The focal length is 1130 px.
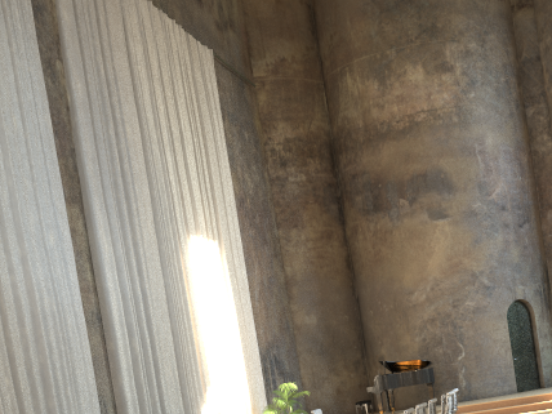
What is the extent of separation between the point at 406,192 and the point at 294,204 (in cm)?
297

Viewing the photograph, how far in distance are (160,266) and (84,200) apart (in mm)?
2559

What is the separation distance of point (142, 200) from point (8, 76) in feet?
13.9

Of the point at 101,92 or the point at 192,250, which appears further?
the point at 192,250

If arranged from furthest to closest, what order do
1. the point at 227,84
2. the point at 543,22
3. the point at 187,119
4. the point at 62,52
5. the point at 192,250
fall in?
the point at 543,22
the point at 227,84
the point at 187,119
the point at 192,250
the point at 62,52

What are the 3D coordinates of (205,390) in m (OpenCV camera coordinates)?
(-1.31, 3.30, 20.76)

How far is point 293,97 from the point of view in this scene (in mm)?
29938

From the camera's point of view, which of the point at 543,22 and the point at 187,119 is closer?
the point at 187,119

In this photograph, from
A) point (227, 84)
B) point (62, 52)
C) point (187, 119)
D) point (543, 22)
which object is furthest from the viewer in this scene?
point (543, 22)

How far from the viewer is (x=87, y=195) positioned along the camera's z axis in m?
17.8

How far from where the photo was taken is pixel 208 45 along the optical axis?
26.2 meters

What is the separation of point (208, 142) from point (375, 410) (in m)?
9.14

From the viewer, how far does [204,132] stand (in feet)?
78.5

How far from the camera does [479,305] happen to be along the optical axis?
2747 cm

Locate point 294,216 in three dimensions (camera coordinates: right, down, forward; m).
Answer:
(0.48, 0.24, 29.28)

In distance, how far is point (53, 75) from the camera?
17840mm

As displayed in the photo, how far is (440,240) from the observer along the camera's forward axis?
91.1 ft

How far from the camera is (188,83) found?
933 inches

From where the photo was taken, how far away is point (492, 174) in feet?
92.2

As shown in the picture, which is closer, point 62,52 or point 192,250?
point 62,52

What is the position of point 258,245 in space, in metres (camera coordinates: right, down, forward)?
(-0.40, 0.90, 27.03)

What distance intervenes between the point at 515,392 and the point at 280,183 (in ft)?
25.8

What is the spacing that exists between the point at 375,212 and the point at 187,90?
7.02 m
